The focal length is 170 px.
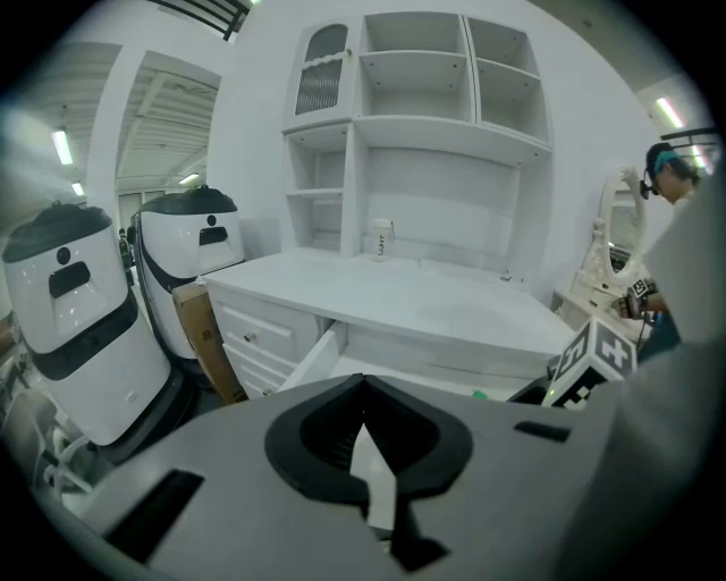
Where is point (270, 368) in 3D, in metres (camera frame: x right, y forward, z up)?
(-0.263, 0.435, -0.226)

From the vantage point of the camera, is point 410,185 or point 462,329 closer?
point 462,329

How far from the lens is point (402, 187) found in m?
0.707

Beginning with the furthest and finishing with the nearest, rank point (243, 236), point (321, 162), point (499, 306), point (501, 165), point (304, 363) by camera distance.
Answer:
point (243, 236) > point (321, 162) > point (501, 165) > point (499, 306) > point (304, 363)

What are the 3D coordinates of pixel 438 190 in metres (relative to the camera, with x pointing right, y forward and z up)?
(0.339, 0.665, 0.446)

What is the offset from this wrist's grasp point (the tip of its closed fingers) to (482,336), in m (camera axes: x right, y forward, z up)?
(0.191, 0.135, -0.024)

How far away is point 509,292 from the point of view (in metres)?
0.465

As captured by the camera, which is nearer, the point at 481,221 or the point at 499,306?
the point at 499,306

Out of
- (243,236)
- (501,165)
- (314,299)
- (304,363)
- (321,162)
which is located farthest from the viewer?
(243,236)

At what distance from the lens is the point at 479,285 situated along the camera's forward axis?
0.497 meters

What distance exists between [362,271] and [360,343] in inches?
8.86

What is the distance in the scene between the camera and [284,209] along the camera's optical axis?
656mm

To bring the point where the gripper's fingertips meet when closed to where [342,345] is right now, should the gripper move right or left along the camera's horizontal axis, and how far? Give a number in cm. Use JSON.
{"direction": "left", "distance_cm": 5.3}

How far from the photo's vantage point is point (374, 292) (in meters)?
0.381

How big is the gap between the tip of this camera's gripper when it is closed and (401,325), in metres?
0.166

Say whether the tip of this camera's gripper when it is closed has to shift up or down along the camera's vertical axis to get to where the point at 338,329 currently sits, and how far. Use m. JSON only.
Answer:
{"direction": "down", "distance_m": 0.028}

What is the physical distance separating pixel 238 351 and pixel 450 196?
1.021 m

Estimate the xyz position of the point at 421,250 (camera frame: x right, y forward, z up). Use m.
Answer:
(0.278, 0.771, 0.187)

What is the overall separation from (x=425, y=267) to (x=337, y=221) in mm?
508

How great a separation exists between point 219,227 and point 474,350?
1.133 metres

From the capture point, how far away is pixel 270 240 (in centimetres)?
103.5

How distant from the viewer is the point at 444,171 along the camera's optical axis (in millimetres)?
628

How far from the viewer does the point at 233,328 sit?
1.411ft

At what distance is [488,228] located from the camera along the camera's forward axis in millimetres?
653

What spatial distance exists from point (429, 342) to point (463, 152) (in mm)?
789

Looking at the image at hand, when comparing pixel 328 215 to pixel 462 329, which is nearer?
pixel 462 329

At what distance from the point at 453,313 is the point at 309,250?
2.206 feet
